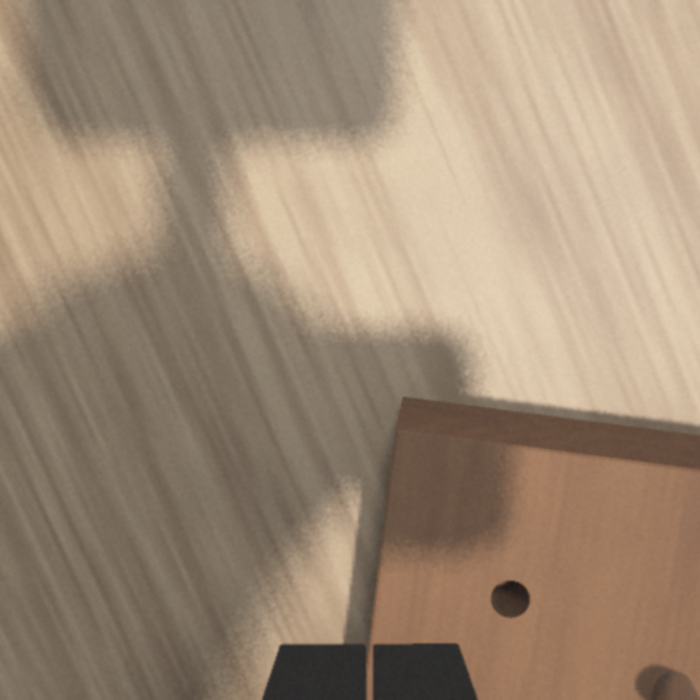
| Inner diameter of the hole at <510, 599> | 0.008 m |
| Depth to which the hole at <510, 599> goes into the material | 0.016 m |
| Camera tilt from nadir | 9 deg |
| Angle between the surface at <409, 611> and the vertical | 90 deg |
